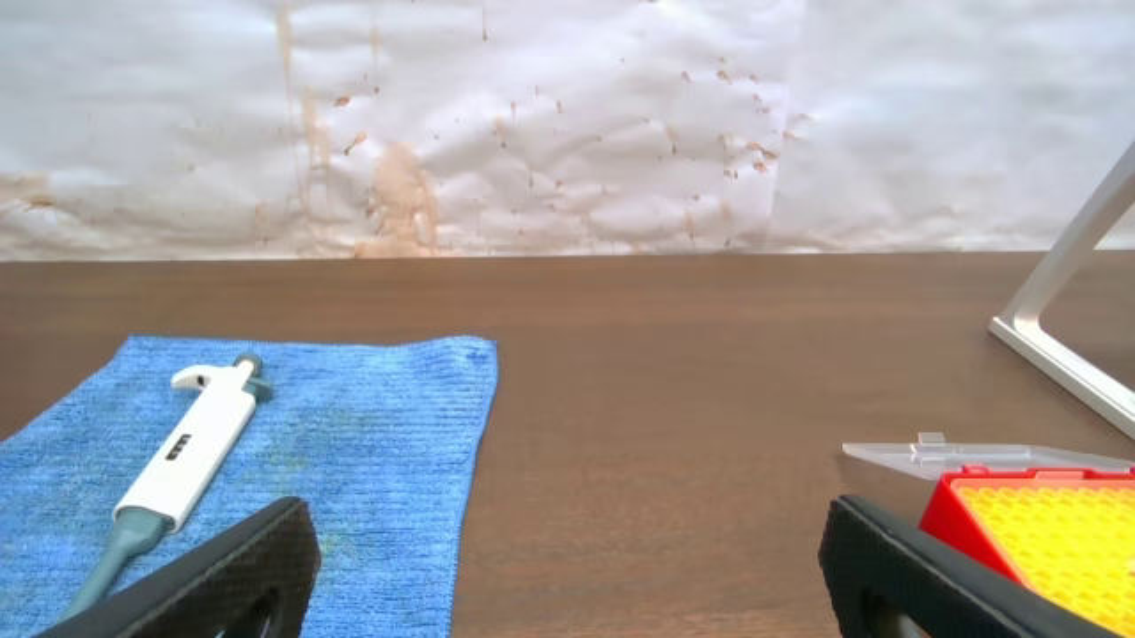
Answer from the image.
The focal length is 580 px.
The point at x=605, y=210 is 0.047 meters above the table.
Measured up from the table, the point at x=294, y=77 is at 0.176 meters.
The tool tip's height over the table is 0.172 meters.
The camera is 0.251 meters above the table.
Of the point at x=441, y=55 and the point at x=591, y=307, the point at x=591, y=307 is lower.
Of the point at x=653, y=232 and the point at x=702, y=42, the point at x=702, y=42 is higher.
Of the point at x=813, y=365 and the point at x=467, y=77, the point at x=467, y=77 is higher.
